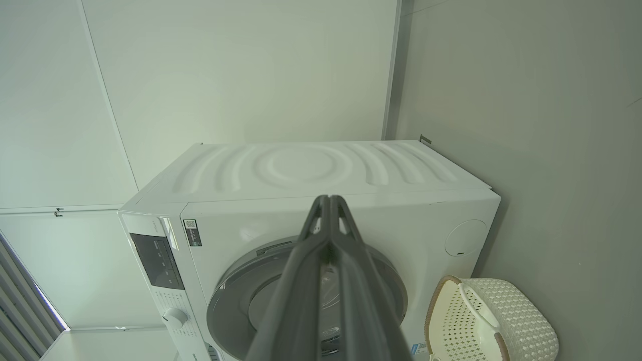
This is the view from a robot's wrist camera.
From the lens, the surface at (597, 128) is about 29.5 cm away.
